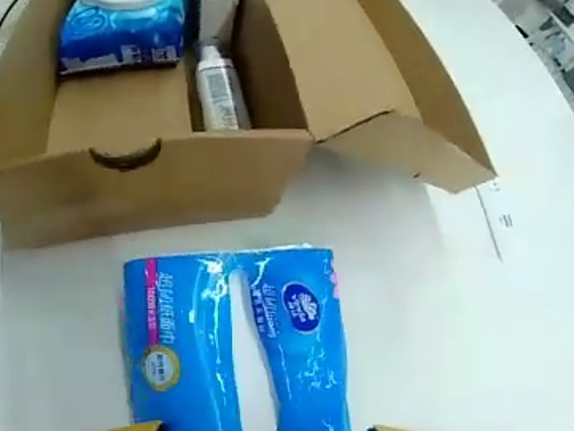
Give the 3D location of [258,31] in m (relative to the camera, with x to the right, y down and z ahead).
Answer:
(-0.015, -0.116, 0.186)

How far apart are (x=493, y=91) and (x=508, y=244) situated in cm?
26.6

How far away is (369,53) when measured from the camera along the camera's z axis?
0.240 m

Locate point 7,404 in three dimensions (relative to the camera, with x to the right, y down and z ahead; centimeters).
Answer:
(-16.7, 10.4, 12.3)

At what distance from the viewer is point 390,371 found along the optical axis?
0.662 feet

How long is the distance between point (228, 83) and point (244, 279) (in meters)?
0.139

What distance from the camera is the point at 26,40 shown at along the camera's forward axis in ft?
0.464

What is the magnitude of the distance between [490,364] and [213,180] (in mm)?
264

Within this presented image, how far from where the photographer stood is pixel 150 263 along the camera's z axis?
0.127m

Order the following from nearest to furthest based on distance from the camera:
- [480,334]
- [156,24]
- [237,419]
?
[237,419] → [156,24] → [480,334]

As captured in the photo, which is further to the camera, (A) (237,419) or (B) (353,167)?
(B) (353,167)

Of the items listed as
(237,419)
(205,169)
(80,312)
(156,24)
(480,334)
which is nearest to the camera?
(237,419)

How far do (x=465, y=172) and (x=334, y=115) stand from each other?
93mm

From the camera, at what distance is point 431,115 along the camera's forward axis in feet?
0.820

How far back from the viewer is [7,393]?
0.126 m

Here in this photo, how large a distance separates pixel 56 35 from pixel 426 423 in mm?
410

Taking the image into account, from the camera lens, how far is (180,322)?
4.72 inches

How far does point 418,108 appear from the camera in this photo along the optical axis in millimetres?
258

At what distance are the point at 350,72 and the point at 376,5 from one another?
0.558 feet

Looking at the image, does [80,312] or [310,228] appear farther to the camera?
[310,228]

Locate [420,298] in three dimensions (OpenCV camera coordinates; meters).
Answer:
(0.100, 0.058, 0.230)

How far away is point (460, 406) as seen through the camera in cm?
20.8

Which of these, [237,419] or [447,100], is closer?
[237,419]
